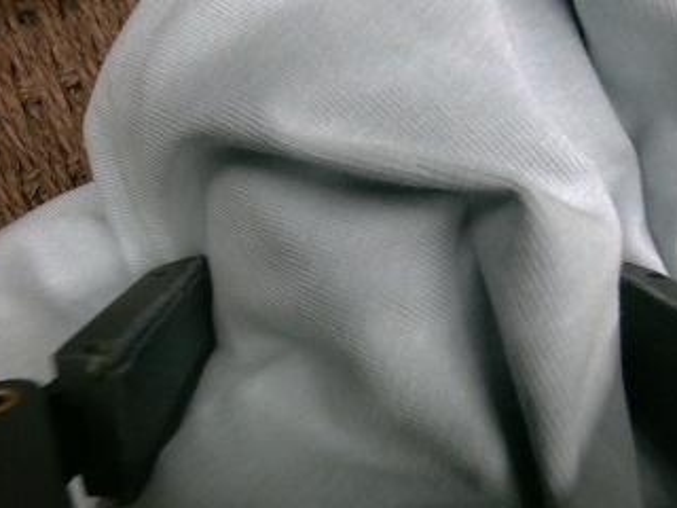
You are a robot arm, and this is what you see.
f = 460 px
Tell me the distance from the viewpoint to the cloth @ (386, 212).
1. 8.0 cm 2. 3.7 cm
1
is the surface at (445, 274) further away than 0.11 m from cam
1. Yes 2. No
2
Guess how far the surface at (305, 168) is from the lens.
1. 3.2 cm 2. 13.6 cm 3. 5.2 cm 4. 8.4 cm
4
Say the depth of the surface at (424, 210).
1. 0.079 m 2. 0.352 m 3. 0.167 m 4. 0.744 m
1
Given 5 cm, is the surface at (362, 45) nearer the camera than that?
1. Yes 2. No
2
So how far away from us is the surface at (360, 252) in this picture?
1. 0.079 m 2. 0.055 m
1
